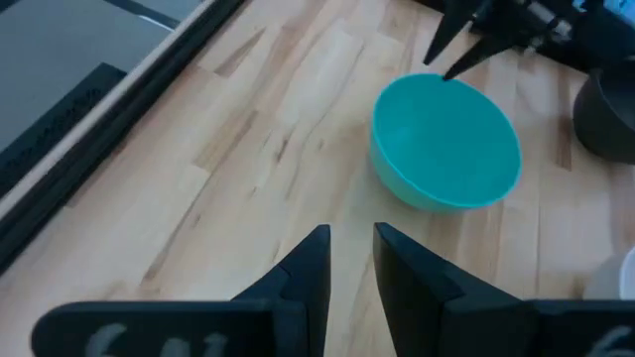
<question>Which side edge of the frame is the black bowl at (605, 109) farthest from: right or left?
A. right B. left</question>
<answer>B</answer>
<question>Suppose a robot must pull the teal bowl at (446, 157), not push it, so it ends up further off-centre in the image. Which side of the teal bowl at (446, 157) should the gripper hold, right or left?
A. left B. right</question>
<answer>B</answer>
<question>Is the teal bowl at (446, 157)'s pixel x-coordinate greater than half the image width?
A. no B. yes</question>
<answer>B</answer>
